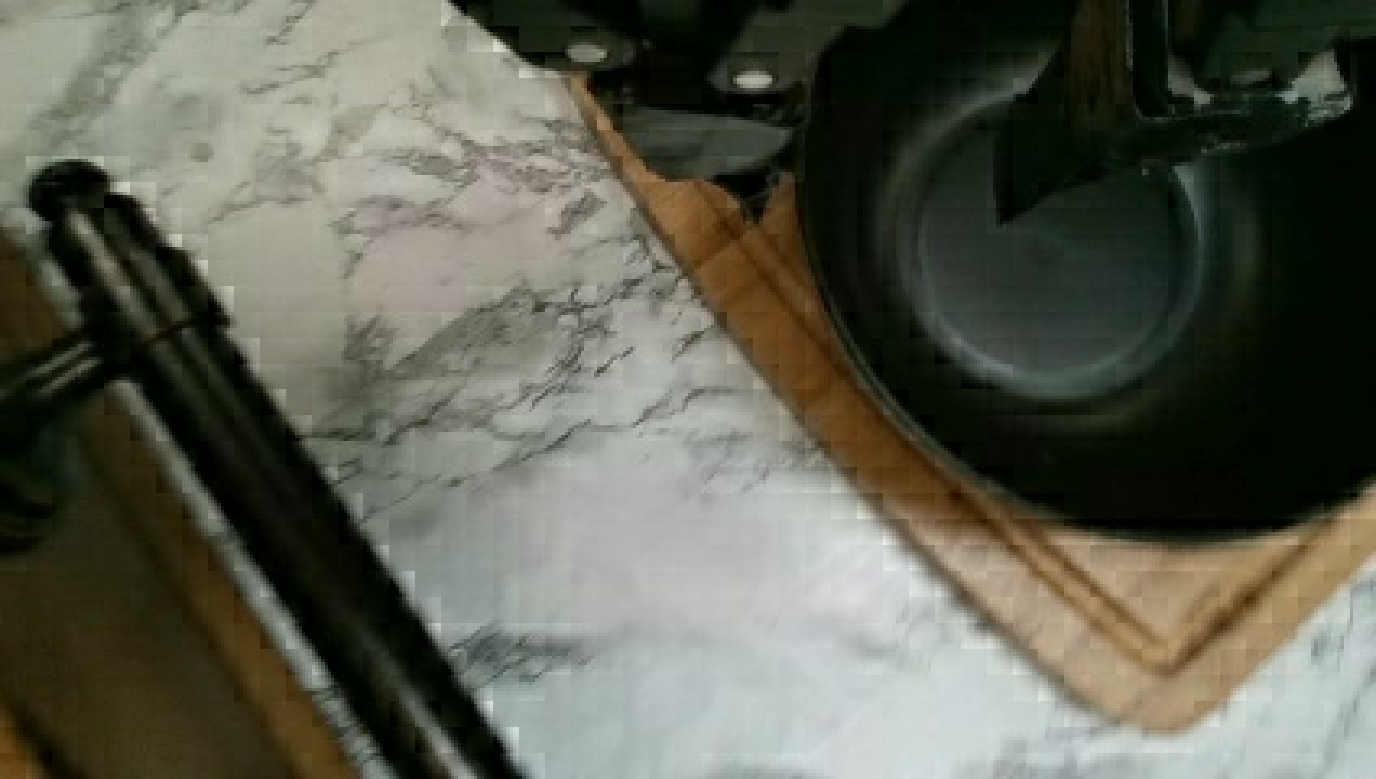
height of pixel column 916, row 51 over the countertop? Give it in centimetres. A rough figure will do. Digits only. 4
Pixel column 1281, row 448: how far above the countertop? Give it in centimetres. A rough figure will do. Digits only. 6
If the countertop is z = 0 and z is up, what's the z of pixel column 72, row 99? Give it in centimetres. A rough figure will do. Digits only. 0
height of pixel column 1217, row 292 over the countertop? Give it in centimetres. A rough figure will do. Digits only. 2
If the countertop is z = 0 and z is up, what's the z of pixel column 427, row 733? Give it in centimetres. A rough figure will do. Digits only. 9
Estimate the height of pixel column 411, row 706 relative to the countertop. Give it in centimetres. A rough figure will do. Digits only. 9
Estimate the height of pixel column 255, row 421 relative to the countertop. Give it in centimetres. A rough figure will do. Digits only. 8
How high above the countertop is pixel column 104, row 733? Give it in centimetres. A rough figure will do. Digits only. 9
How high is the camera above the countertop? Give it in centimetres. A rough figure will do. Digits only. 30
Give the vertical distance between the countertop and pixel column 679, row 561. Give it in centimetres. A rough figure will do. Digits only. 0
